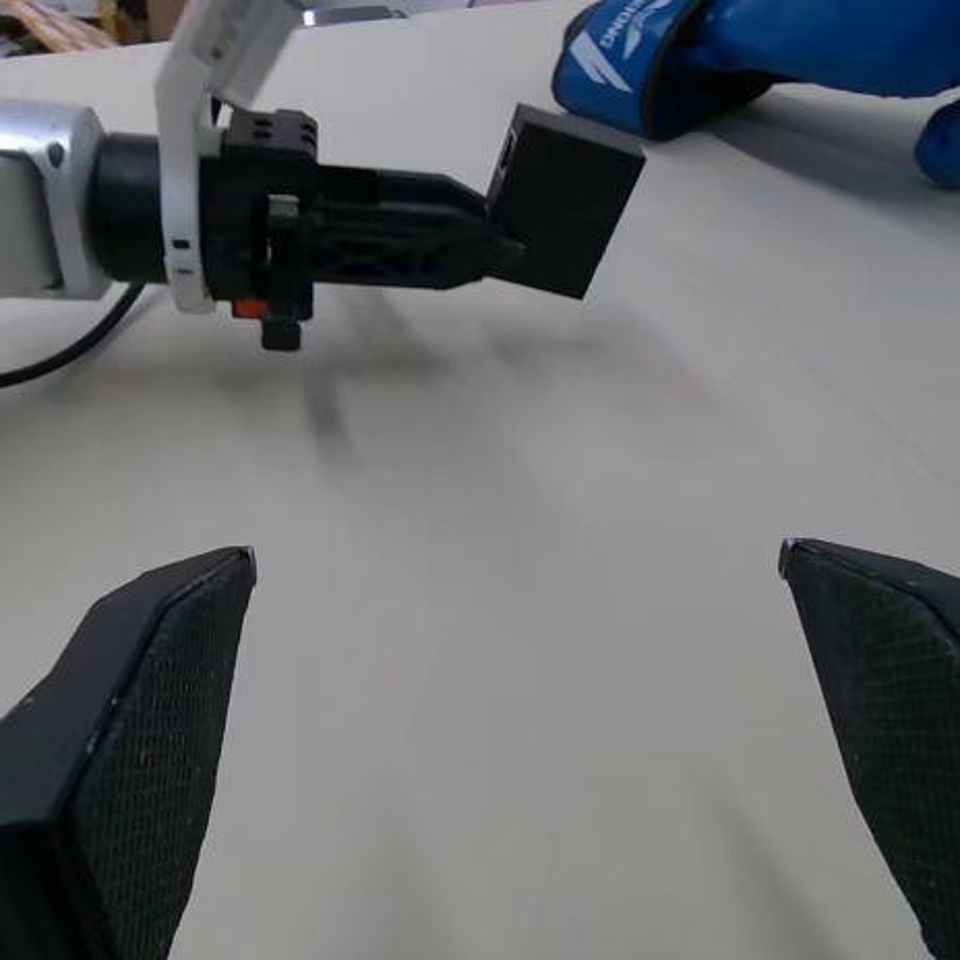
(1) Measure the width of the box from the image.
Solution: 4.7 centimeters
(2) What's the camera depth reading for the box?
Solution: 28.3 centimeters
